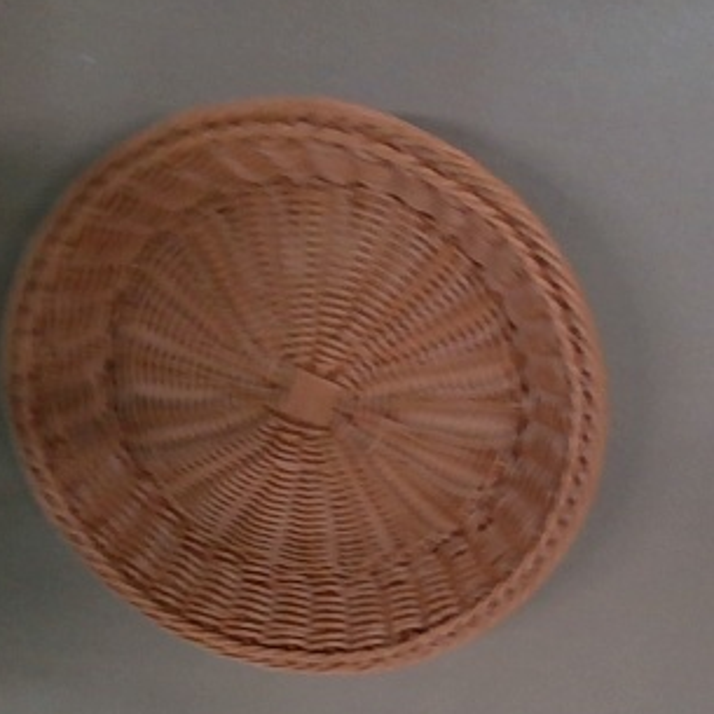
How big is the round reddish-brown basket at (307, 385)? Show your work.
True size ≈ 28.7 cm
Opposite edges: (33, 248), (579, 522)
Apparent size = √((579 − 33)² + (522 − 248)²) = 611 px
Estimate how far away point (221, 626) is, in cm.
50.3
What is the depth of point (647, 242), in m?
0.448
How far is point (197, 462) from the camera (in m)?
0.498
